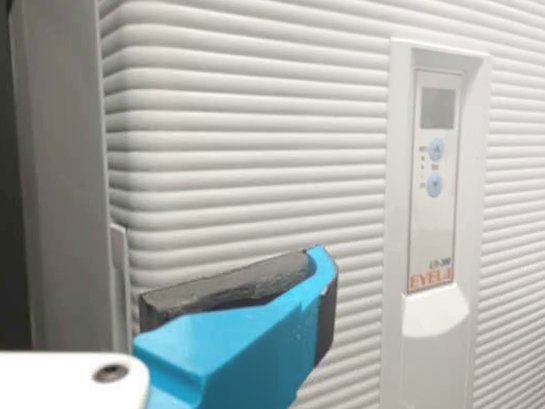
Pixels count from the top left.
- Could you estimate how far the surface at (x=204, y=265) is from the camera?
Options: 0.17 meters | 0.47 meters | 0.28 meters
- 0.17 meters
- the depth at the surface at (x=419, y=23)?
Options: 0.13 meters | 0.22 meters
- 0.22 meters
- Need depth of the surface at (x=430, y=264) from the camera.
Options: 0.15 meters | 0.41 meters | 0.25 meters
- 0.25 meters
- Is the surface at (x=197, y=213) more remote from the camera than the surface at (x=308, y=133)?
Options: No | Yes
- No
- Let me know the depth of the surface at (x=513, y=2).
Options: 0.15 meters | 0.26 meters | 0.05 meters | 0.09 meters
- 0.26 meters
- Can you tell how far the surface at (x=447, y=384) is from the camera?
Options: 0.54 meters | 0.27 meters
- 0.27 meters
